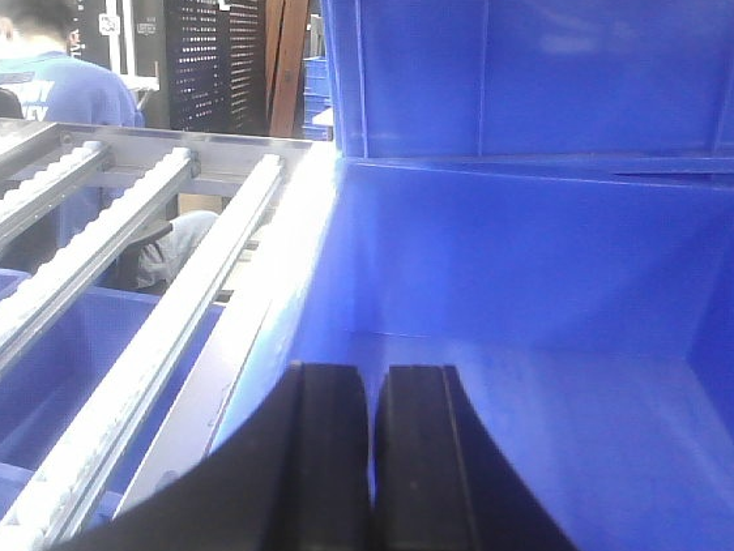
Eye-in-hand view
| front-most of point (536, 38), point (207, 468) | Point (207, 468) |
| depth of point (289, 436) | 9.2 centimetres |
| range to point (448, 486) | 8.5 centimetres |
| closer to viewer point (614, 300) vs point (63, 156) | Point (614, 300) |
